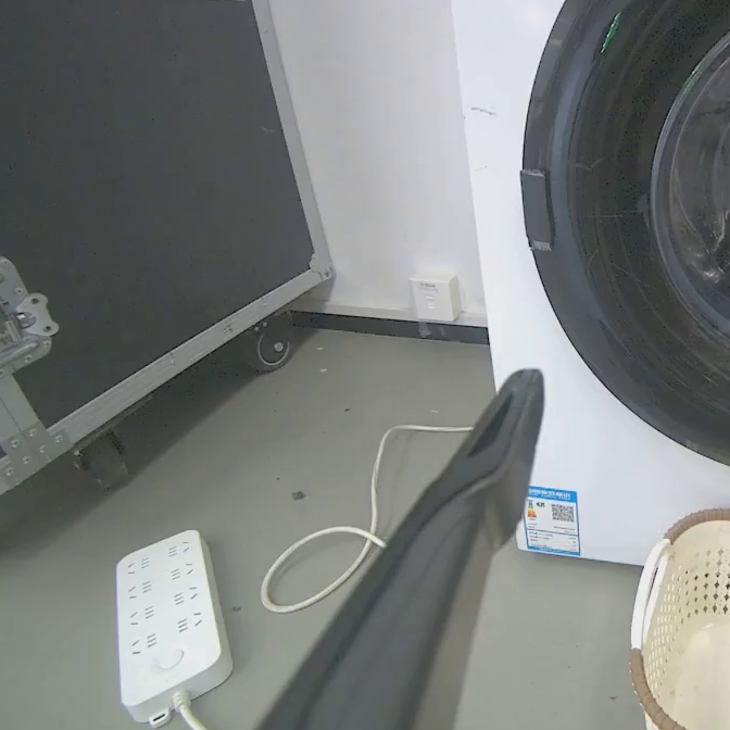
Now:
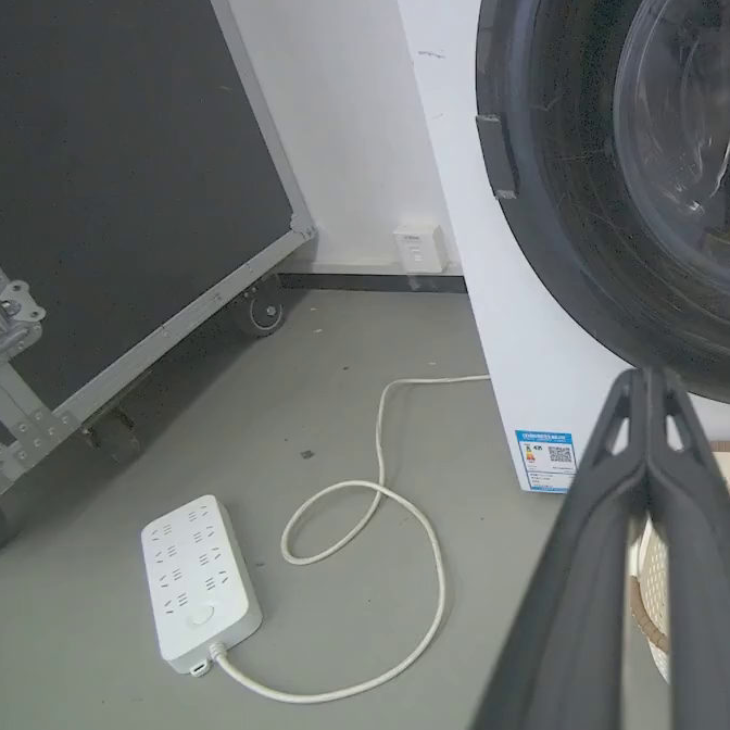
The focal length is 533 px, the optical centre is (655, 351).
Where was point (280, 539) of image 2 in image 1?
[261, 583]
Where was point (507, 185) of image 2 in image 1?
[544, 237]
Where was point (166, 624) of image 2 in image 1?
[131, 665]
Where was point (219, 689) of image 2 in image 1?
out of view
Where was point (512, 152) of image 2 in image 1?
[550, 207]
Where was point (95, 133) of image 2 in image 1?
[135, 160]
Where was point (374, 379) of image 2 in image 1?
[375, 423]
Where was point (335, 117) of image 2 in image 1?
[368, 166]
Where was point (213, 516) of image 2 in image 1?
[194, 553]
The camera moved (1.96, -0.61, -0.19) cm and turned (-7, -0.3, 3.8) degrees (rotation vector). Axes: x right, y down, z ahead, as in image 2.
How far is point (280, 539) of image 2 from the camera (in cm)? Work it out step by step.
In image 1: (261, 583)
Lens distortion: too large to triangulate
Estimated depth ≈ 69.3 cm
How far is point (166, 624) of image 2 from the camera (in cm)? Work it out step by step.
In image 1: (131, 665)
Lens distortion: too large to triangulate
Estimated depth ≈ 57.1 cm
